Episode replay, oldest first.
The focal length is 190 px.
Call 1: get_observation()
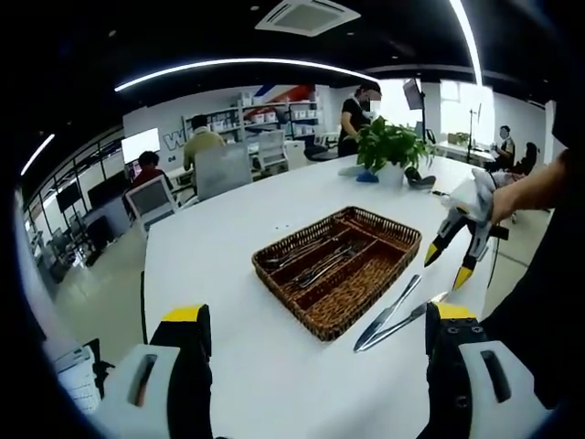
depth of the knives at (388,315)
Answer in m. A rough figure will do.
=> 0.3 m.
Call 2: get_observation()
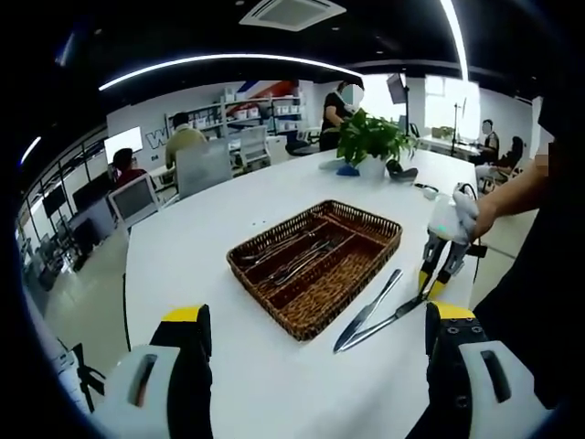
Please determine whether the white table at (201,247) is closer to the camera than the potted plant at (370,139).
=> Yes.
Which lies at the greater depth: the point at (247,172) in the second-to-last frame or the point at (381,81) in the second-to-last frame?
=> The point at (381,81) in the second-to-last frame.
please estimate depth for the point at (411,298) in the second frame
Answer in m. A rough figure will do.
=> 0.3 m.
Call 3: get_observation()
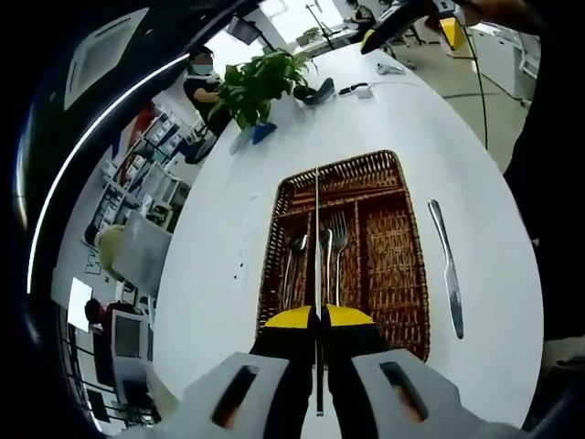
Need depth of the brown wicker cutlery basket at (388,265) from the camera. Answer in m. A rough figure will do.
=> 0.3 m.
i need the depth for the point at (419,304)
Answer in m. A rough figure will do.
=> 0.2 m.
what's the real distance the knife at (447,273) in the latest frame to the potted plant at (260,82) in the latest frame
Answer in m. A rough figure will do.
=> 0.7 m.
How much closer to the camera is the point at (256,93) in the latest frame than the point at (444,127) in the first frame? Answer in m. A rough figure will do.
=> 3.1 m.
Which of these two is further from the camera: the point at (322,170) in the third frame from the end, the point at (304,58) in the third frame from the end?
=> The point at (304,58) in the third frame from the end.
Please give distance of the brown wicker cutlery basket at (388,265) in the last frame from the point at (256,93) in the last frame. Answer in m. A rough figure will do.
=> 0.6 m.
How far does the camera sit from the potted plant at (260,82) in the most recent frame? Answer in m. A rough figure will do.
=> 0.5 m.
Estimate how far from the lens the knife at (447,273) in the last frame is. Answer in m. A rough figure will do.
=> 0.2 m.
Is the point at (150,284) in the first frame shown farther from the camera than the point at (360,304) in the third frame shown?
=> Yes.
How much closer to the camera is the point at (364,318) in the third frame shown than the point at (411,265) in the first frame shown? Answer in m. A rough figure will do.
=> 0.3 m.
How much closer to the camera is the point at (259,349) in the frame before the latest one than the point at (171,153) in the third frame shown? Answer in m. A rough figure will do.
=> 3.5 m.
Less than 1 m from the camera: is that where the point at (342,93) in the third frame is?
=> Yes.
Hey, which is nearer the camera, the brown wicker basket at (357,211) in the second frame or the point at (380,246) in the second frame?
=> The point at (380,246) in the second frame.
